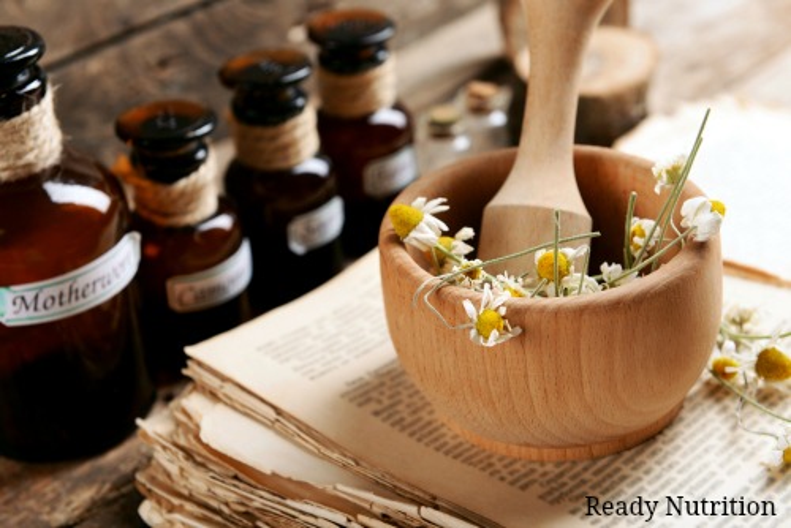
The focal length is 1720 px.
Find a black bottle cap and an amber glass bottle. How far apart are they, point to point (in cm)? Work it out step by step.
Black bottle cap: at (166, 136), depth: about 65.3 cm
Amber glass bottle: at (182, 233), depth: about 67.8 cm
Gap in the image plane: about 3.6 cm
Depth gap = 67.8 - 65.3 = 2.5 cm
Distance = sqrt(gap in the image plane^2 + depth gap^2) = sqrt(3.6^2 + 2.5^2) = 4.4 cm
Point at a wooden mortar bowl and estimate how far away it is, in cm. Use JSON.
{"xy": [560, 340], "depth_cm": 53.9}
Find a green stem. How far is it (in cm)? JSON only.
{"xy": [682, 179], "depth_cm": 57.1}
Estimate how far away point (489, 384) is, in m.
0.554
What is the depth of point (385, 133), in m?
0.767
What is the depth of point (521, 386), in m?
0.550
